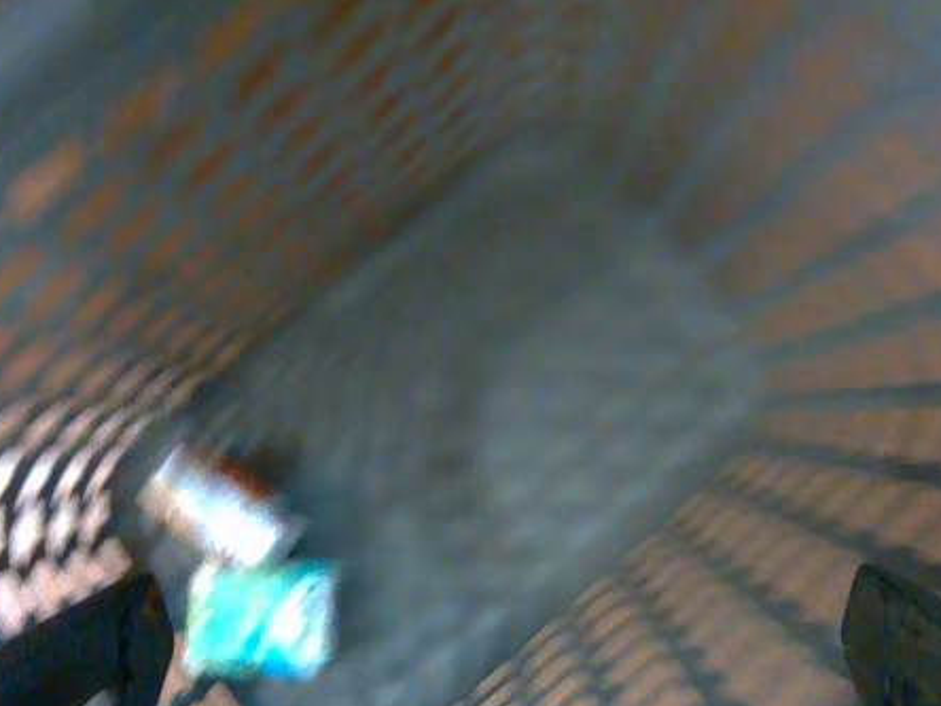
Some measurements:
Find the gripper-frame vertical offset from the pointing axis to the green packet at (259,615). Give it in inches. Down: 8.3 inches
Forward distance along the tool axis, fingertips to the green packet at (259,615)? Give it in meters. 0.200 meters
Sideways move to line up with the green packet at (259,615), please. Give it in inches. Left: 5.4 inches
